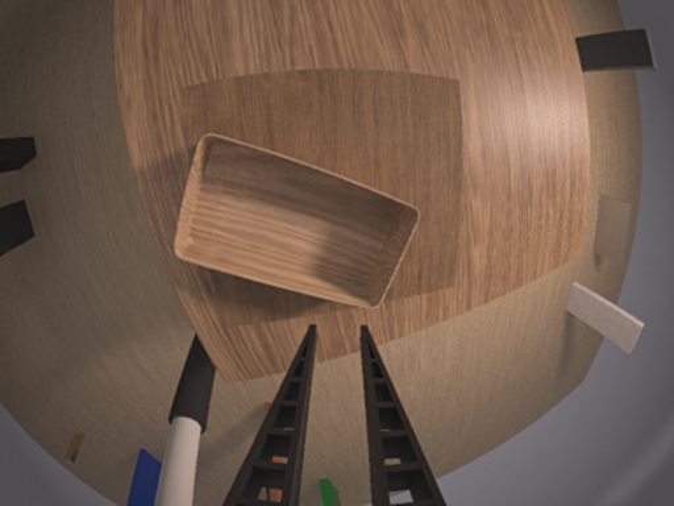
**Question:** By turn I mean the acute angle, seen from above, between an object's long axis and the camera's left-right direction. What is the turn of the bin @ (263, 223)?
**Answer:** 21°

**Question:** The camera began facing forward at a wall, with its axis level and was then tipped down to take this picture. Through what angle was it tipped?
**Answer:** 66°

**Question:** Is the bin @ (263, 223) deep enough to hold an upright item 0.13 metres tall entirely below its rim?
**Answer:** Nope

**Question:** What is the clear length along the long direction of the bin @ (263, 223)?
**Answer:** 0.28 metres

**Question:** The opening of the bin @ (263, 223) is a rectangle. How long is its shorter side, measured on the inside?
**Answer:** 0.15 metres

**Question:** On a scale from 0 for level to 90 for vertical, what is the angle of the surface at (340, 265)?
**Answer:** 0°

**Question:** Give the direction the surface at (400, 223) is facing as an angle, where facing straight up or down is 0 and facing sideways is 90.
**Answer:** 89°

